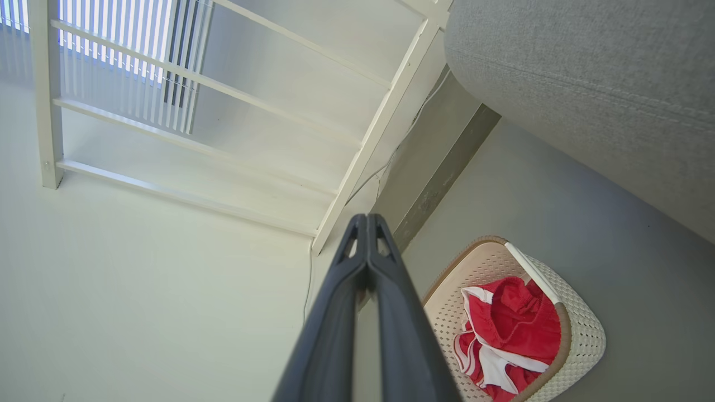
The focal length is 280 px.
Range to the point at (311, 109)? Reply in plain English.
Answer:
The camera is 41 in from the point at (311, 109).
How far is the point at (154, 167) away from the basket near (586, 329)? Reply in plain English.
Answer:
Somewhere around 46 in.
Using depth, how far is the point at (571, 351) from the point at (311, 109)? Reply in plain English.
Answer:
Around 39 in, point to point.
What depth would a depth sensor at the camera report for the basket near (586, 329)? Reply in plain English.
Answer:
Depth: 13 in.
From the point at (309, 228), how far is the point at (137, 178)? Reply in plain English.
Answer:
It's about 24 in.
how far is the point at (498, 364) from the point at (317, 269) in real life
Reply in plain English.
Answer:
Somewhere around 29 in.
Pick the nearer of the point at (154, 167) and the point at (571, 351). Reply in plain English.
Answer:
Should be the point at (571, 351).
